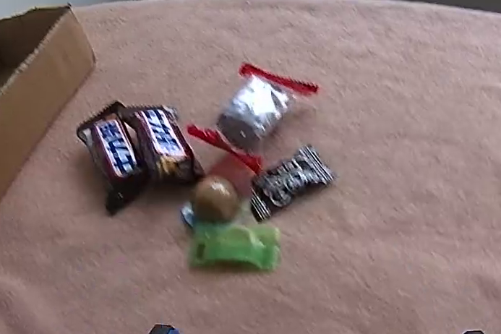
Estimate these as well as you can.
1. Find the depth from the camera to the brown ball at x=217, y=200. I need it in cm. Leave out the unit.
23.7
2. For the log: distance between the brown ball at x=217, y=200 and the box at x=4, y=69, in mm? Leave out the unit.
355
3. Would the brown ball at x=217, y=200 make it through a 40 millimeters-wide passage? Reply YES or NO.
YES
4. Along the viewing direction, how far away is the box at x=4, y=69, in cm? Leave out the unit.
38.1
